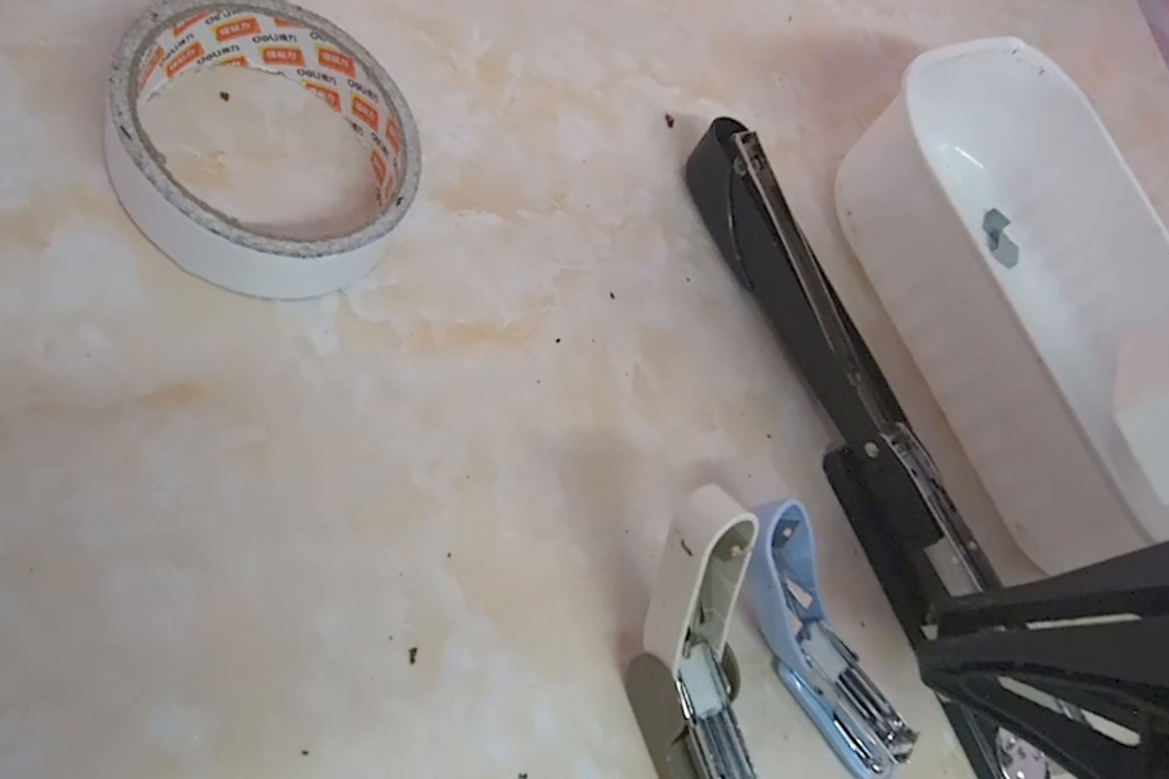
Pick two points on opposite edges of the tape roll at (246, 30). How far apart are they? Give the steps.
Real span ≈ 9.3 cm
Opposite edges: (192, 271), (319, 16)
Span in the image = √((319 - 192)² + (271 - 16)²) = 285 px
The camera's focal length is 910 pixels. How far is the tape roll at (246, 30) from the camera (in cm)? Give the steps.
Distance from the camera = focal length × real span / span in the image = 910 × 9.3 / 285 = 29.7 cm
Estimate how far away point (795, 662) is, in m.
0.314
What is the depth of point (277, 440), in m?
0.267
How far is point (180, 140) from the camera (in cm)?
28.5
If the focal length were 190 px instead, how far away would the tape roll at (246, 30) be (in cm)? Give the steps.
Distance from the camera = focal length × real span / span in the image = 190 × 9.3 / 285 = 6.2 cm
